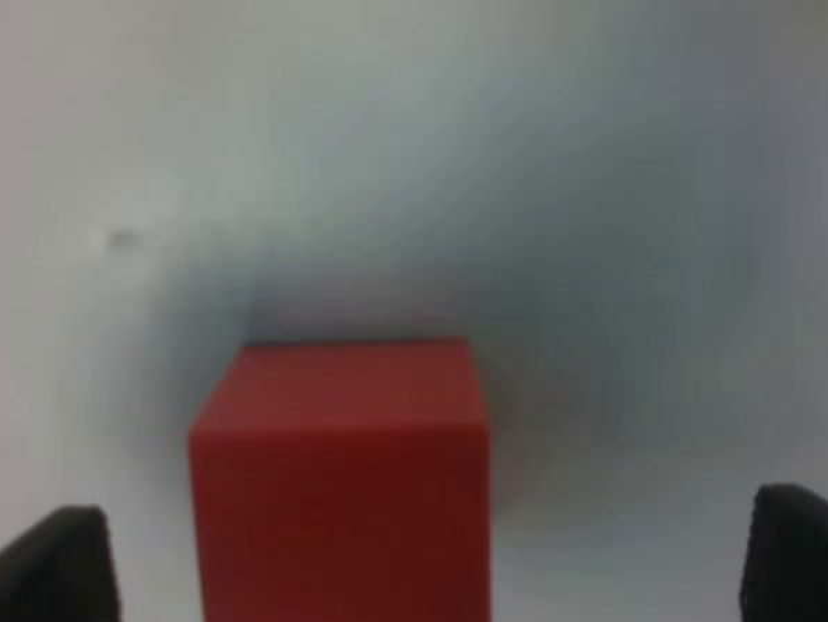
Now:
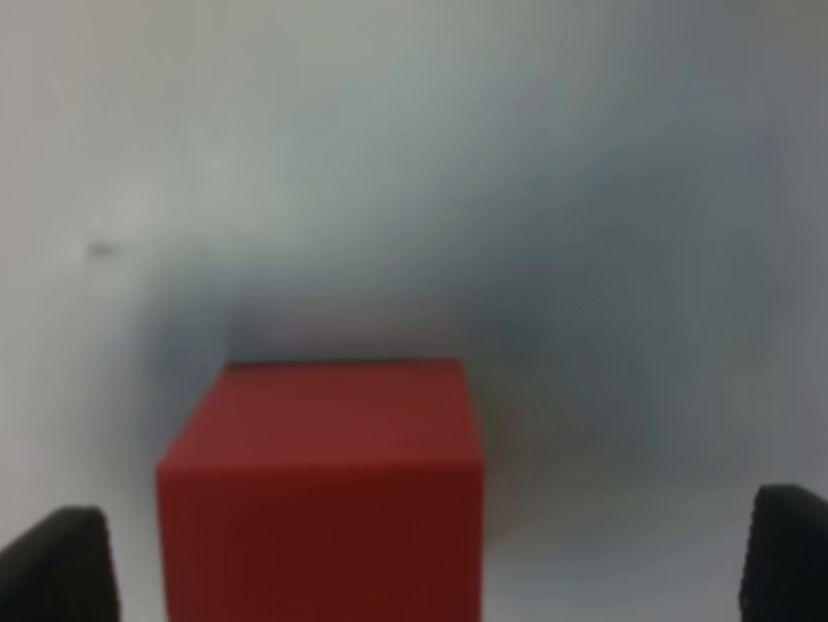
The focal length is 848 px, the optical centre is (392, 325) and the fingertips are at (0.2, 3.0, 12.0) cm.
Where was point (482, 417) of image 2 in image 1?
[485, 395]
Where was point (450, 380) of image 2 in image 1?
[456, 356]
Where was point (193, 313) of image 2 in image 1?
[210, 298]
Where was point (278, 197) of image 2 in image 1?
[289, 187]
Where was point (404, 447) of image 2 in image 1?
[414, 413]
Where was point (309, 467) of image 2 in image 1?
[328, 430]
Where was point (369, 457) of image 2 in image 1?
[383, 421]
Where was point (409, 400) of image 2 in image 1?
[417, 374]
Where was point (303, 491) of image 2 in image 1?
[323, 452]
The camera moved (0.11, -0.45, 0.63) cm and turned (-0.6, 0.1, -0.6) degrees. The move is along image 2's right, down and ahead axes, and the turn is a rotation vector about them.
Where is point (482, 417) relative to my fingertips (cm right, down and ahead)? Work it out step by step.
Same point in image 1: (485, 395)
Lens distortion: small
Without the rotation = (485, 395) rotated by (0.6, -0.1, 0.6) degrees = (483, 387)
Shift in y = 387 - 417 = -30 px
Pixels from centre = 387 - 325 = 62 px
Depth = (focal length · move down - pixels from centre · move ahead) / shift = (848 · (-0.45) - 62 · 0.63) / (-30) = (-381.6 - 39.06) / (-30) = -420.66 / (-30) = 14.0 cm
Right of the camera = (x - centre x) · depth / focal length = (482 - 392) · 14.0 / 848 = 1.5 cm
Down from the camera = (y - centre y) · depth / focal length = (417 - 325) · 14.0 / 848 = 1.5 cm
From the fingertips = (right, down, depth) - fingertips = (1.5, 1.5, 14.0) - (0.2, 3.0, 12.0) = (1.3, -1.5, 2.0) cm
Would the fingertips close on that exact spot? no
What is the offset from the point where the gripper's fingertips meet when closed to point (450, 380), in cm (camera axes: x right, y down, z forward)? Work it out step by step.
Same point in image 1: (456, 356)
Lens distortion: small
Without the rotation = (456, 356) rotated by (0.6, -0.1, 0.6) degrees = (454, 348)
Shift in y = 348 - 380 = -32 px
Pixels from centre = 348 - 325 = 23 px
Depth = (focal length · move down - pixels from centre · move ahead) / shift = (848 · (-0.45) - 23 · 0.63) / (-32) = (-381.6 - 14.49) / (-32) = -396.09 / (-32) = 12.4 cm
Right of the camera = (x - centre x) · depth / focal length = (450 - 392) · 12.4 / 848 = 0.8 cm
Down from the camera = (y - centre y) · depth / focal length = (380 - 325) · 12.4 / 848 = 0.8 cm
From the fingertips = (right, down, depth) - fingertips = (0.8, 0.8, 12.4) - (0.2, 3.0, 12.0) = (0.6, -2.2, 0.4) cm
Would the fingertips close on that exact spot? no
